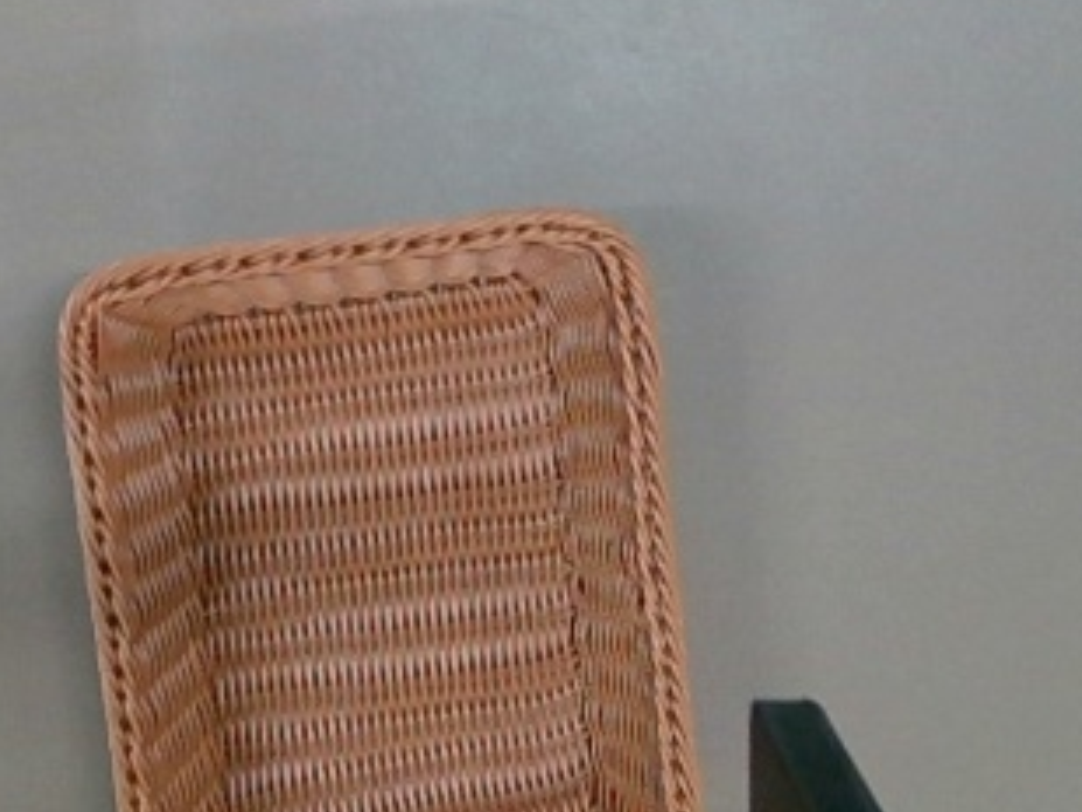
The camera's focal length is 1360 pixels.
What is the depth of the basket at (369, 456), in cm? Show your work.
Actual size ≈ 24.1 cm
Opposite edges: (104, 658), (678, 595)
Size in the image = √((678 − 104)² + (658 − 595)²) = 577 px
Depth = focal length × actual size ÷ size in the image = 1360 × 24.1 ÷ 577 = 56.8 cm
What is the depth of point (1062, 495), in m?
0.63
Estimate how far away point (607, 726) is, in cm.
61.4
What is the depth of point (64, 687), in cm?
62.2
